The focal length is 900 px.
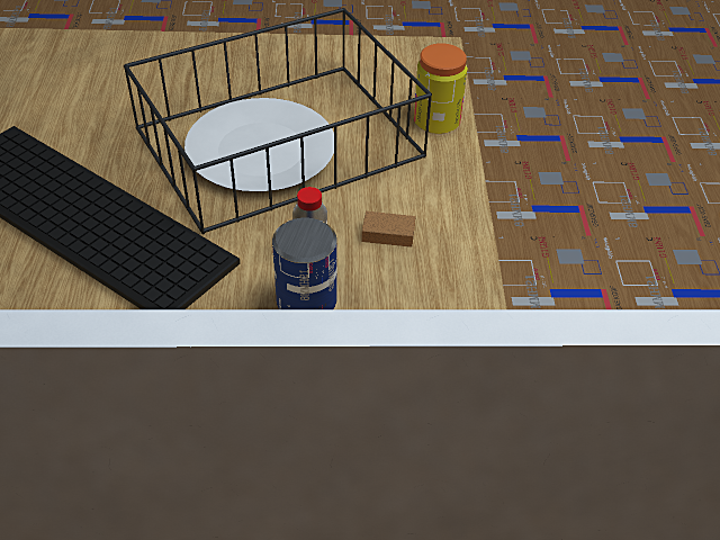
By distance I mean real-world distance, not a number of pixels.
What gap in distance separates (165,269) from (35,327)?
0.76 m

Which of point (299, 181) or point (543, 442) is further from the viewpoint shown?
point (299, 181)

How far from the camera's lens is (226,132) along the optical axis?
1337 millimetres

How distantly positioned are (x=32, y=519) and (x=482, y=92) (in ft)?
8.13

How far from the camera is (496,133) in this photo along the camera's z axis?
8.692 ft

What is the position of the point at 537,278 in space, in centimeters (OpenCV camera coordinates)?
(44.4, 2.1, 224.2)

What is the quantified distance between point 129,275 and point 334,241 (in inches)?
10.57

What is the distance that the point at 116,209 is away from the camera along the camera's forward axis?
3.931 ft

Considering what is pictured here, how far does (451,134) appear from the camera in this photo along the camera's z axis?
135.4 centimetres

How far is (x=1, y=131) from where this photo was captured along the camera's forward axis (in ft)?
4.38

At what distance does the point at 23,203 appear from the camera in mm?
1204

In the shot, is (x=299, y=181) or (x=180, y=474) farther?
(x=299, y=181)

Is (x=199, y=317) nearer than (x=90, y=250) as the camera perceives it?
Yes

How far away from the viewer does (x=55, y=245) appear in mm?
1154

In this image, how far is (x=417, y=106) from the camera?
4.382ft

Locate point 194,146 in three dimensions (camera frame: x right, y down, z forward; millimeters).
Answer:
(-236, -176, 1298)

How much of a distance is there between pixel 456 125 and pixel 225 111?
1.134 ft
